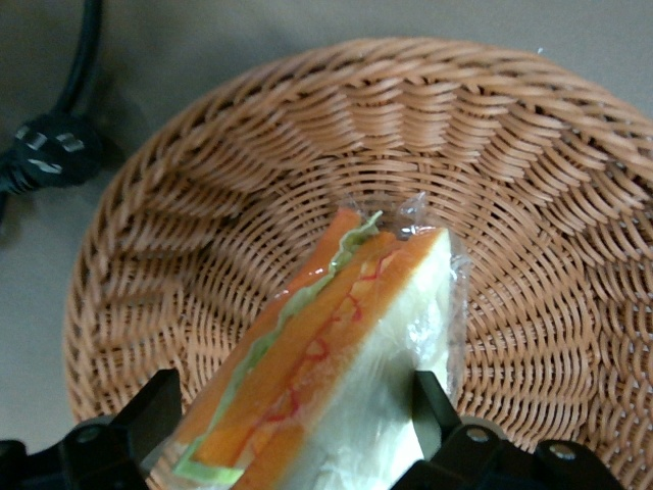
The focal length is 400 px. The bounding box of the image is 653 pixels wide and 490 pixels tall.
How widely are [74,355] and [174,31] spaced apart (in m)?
0.16

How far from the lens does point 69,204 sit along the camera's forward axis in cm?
22.3

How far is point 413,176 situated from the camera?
0.609 feet

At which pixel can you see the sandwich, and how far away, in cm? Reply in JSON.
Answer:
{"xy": [338, 358], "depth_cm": 12.6}

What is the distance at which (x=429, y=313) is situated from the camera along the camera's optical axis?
0.15 m

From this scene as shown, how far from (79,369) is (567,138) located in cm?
22.7

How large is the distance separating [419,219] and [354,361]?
0.09m

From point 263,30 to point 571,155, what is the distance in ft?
0.49

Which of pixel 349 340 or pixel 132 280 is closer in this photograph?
pixel 349 340

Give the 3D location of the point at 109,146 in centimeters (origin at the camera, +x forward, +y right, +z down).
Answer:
(21.3, -11.9, -5.6)

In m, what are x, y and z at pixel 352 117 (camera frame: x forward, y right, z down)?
(0.163, 0.010, -0.055)

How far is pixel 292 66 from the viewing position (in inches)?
5.66

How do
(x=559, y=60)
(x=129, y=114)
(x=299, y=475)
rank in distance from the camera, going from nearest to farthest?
(x=299, y=475), (x=559, y=60), (x=129, y=114)

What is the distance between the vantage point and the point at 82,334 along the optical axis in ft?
0.58

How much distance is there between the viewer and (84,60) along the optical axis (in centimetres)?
20.0

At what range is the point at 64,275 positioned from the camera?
0.766 feet

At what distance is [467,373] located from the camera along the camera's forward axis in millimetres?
202

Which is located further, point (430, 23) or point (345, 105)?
point (430, 23)
